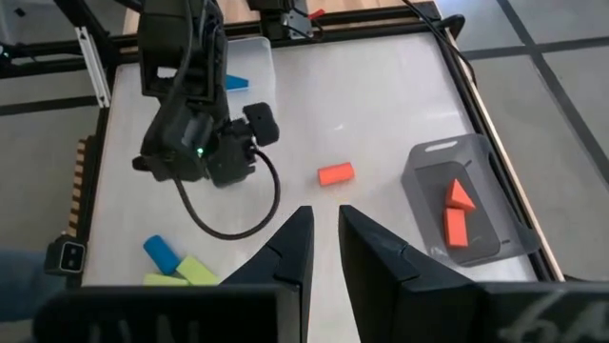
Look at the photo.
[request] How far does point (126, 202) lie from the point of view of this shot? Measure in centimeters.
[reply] 54.9 cm
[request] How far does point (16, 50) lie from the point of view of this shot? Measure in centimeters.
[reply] 67.2 cm
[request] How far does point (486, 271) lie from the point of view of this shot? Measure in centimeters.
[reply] 49.1 cm
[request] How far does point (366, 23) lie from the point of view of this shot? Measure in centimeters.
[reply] 72.6 cm
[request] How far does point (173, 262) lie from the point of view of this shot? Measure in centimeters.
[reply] 48.2 cm
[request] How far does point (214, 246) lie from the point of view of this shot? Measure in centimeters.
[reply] 51.5 cm
